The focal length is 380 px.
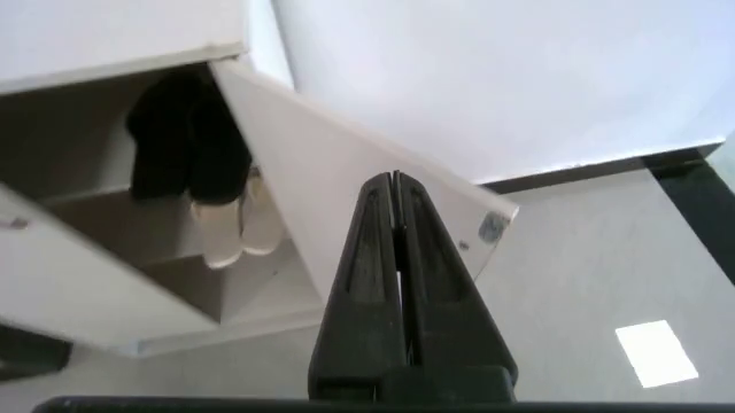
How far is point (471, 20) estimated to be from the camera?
677 millimetres

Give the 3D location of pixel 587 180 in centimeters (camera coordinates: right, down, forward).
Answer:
(71.6, -7.6, 120.7)

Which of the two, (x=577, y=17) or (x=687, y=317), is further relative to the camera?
(x=687, y=317)

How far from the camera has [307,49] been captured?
26.16 inches

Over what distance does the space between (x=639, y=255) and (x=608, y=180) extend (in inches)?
10.00

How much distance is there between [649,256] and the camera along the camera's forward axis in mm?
1086

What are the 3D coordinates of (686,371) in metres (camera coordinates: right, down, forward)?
(0.810, 0.424, 0.941)

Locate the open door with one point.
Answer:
(311, 149)

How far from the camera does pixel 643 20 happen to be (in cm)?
74.5

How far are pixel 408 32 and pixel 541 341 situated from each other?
850 mm

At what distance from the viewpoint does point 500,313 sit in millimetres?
1046

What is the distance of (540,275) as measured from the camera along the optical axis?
3.569 feet

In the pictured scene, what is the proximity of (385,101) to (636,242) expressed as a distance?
35.11 inches

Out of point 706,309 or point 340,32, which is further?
point 706,309

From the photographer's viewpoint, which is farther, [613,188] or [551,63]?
[613,188]

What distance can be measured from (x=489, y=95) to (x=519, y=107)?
99 mm

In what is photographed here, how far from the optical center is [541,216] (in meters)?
1.170

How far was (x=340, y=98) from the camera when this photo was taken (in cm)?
76.1
